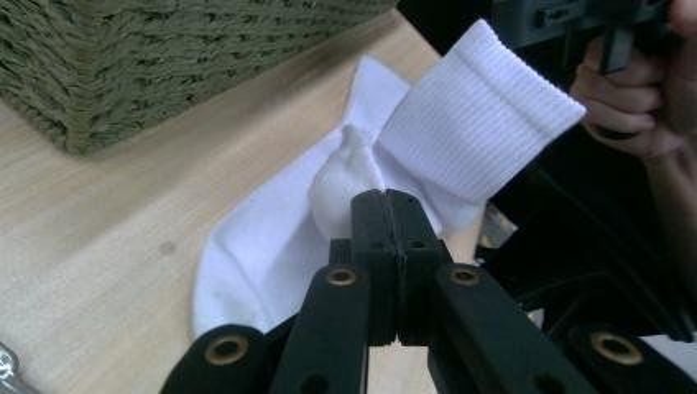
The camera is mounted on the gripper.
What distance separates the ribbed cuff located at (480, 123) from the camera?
0.147 m
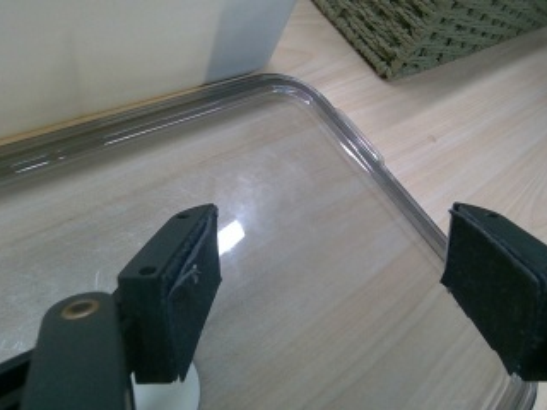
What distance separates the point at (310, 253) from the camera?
0.162 m
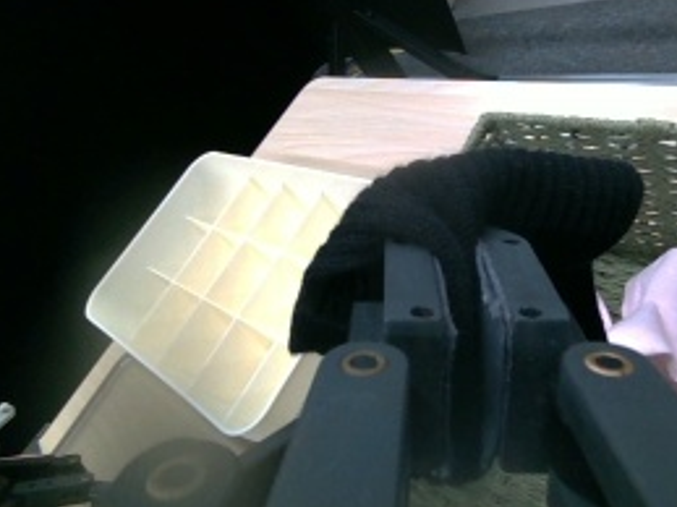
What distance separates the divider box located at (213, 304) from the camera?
0.500 m
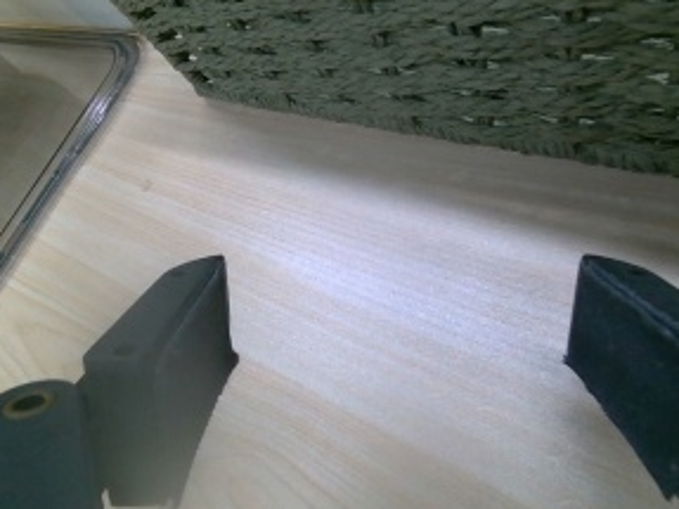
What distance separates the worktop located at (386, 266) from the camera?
0.159 m
